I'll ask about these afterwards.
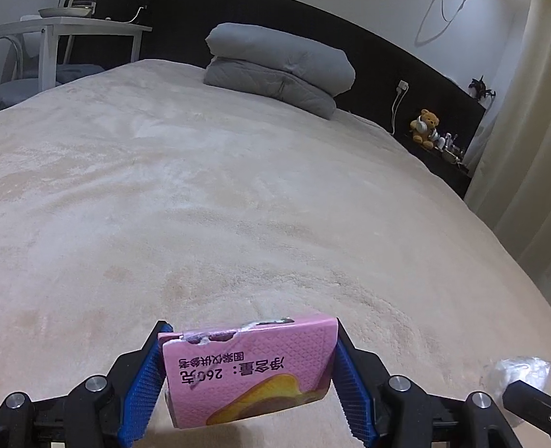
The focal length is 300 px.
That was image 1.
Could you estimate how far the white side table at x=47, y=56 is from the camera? about 597 millimetres
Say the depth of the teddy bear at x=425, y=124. about 1733 millimetres
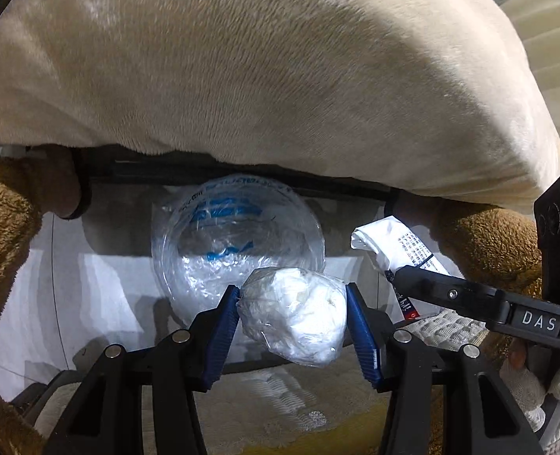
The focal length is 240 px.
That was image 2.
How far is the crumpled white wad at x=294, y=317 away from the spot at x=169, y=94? about 104 millimetres
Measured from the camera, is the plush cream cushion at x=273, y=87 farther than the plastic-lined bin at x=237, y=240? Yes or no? no
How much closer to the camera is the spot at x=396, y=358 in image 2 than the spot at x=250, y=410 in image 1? 26 millimetres
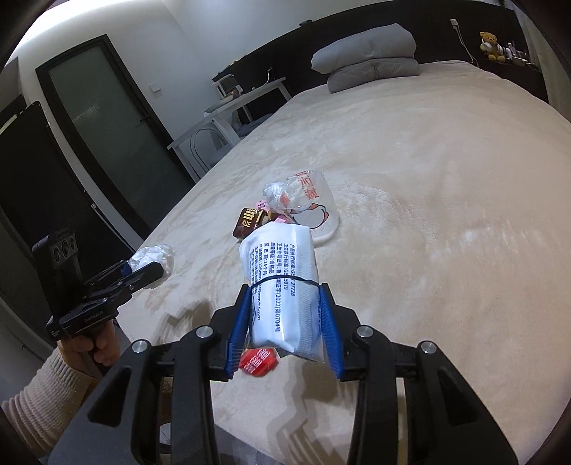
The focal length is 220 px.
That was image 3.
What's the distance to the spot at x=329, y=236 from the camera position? about 281 millimetres
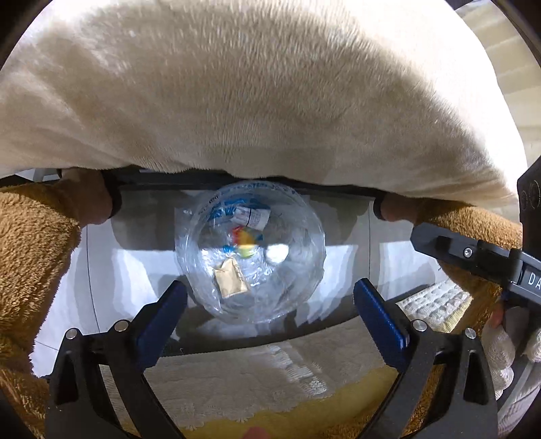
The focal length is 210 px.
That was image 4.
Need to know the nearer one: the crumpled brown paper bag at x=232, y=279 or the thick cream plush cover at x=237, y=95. the thick cream plush cover
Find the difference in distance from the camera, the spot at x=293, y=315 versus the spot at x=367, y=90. about 429 millimetres
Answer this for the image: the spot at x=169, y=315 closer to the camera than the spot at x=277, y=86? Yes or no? no
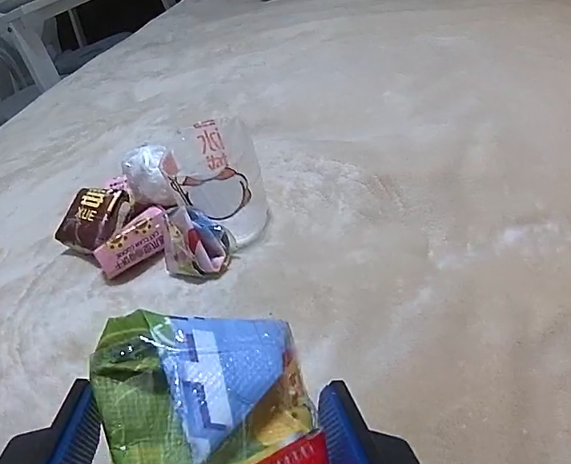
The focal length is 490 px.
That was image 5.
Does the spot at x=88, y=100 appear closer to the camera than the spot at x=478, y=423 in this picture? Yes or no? no
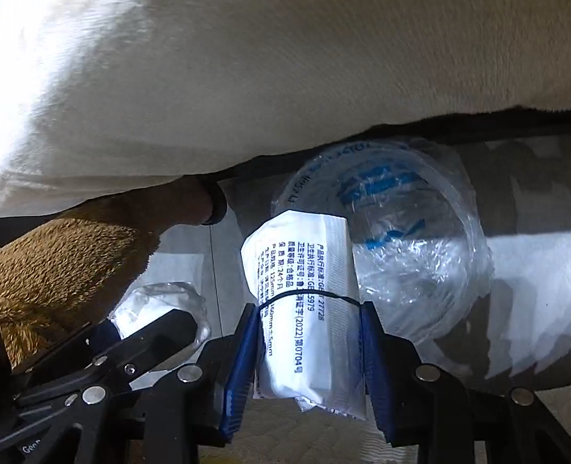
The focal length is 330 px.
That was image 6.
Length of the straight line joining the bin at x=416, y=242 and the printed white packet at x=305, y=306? about 365 millimetres
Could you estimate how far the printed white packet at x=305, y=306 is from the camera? about 102 millimetres
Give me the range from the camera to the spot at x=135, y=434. about 65 millimetres
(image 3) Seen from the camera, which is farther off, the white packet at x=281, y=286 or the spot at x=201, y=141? the spot at x=201, y=141
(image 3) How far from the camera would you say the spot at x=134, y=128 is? about 1179 millimetres
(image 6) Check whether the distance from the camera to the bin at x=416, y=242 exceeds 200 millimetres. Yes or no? yes
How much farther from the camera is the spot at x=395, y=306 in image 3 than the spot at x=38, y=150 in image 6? 29 millimetres
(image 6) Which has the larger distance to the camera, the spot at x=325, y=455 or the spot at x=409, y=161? the spot at x=409, y=161
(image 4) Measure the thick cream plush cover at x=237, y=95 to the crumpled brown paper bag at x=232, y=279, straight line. about 398 millimetres
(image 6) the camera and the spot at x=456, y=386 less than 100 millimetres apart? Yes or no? yes
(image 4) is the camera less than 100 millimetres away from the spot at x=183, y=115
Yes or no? yes
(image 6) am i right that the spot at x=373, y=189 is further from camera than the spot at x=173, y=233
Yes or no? no
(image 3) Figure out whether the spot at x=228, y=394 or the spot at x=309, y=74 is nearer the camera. the spot at x=228, y=394
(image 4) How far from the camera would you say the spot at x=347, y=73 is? about 56 millimetres
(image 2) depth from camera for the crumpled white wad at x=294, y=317 about 88 millimetres
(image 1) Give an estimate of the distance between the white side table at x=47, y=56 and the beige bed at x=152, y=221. about 832 millimetres
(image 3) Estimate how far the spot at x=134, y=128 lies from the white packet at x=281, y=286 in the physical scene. about 1726 millimetres
